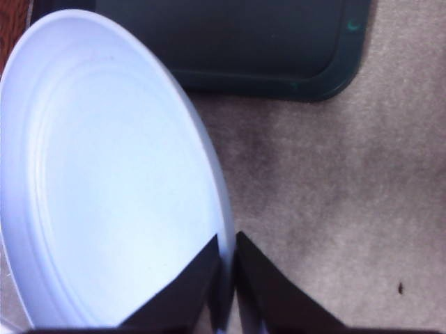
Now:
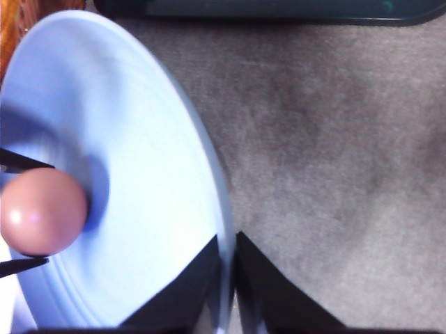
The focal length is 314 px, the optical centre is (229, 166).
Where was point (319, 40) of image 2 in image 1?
[241, 109]
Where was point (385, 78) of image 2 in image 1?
[295, 145]
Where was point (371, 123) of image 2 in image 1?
[287, 182]
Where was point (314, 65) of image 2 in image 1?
[238, 130]
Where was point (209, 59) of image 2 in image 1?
hidden
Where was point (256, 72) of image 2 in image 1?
hidden
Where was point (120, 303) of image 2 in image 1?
out of view
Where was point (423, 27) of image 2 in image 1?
[322, 104]
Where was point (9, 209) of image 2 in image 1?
out of view
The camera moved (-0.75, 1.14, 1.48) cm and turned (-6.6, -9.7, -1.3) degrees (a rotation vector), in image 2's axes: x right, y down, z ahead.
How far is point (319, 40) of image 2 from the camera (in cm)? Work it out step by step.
Same point in image 1: (241, 109)
Lens distortion: small
With the camera's turn undone = (241, 109) rotated by (6.6, 9.7, 1.3) degrees = (298, 70)
Parallax in y = 70 - 40 = 30 px
Pixels from centre = 70 - 166 = -96 px
Depth = (focal length * move down - pixels from centre * move ahead) / parallax = (314 * 1.14 - (-96) * 1.48) / 30 = (357.96 - (-142.08)) / 30 = 500.04 / 30 = 16.7 cm
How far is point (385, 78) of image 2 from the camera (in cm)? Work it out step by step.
Same point in image 1: (295, 145)
Lens distortion: small
With the camera's turn undone = (295, 145) rotated by (6.6, 9.7, 1.3) degrees = (356, 108)
Parallax in y = 108 - 78 = 30 px
Pixels from centre = 108 - 166 = -58 px
Depth = (focal length * move down - pixels from centre * move ahead) / parallax = (314 * 1.14 - (-58) * 1.48) / 30 = (357.96 - (-85.84)) / 30 = 443.8 / 30 = 14.8 cm
